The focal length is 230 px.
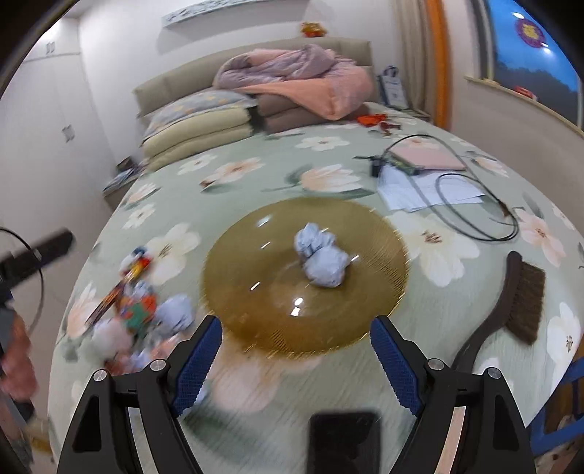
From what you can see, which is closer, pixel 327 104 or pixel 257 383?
pixel 257 383

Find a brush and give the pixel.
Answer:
[518, 303]

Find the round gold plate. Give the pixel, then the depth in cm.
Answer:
(256, 292), 31.9 cm

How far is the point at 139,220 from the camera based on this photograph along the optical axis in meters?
0.596

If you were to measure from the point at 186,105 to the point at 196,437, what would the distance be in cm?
138.9

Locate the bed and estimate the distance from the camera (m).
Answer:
(277, 175), 0.616 m

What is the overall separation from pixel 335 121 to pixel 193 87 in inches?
40.93

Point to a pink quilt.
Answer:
(310, 80)

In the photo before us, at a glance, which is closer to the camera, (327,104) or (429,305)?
(429,305)

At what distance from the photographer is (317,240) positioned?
0.330 meters

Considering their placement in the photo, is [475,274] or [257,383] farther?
[475,274]

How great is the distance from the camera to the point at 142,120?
3.883ft

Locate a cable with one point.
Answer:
(475, 204)

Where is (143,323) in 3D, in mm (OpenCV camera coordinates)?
(-240, 105, 291)

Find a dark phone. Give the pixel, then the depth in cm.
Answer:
(343,438), 17.4 cm

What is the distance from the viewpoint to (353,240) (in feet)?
1.049

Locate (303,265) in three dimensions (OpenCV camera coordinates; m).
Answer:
(0.013, 0.012, 0.336)

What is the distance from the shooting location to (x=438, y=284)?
0.294 meters

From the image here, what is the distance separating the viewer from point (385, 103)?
1585 millimetres

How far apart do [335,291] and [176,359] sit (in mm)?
252

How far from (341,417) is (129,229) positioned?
73.5 centimetres

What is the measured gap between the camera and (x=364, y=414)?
0.621 feet

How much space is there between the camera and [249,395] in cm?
23.2
